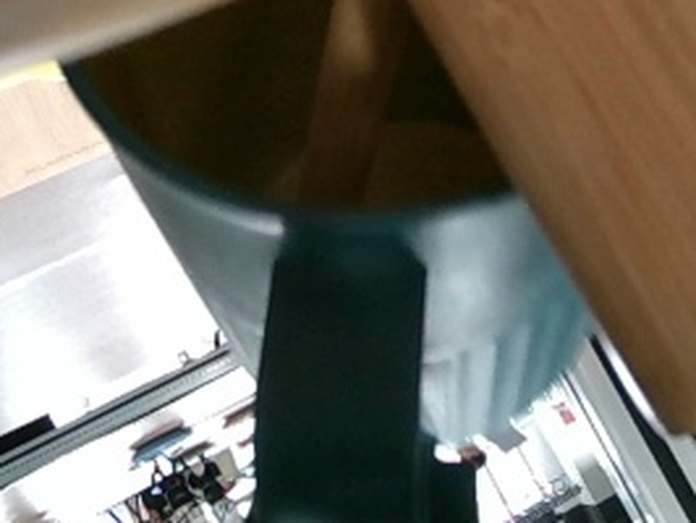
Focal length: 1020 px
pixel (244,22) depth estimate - 6.5 in.
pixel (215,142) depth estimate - 6.7 in.
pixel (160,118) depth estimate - 6.0 in.
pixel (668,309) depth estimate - 4.3 in.
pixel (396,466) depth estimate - 4.4 in.
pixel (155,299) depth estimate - 52.1 in.
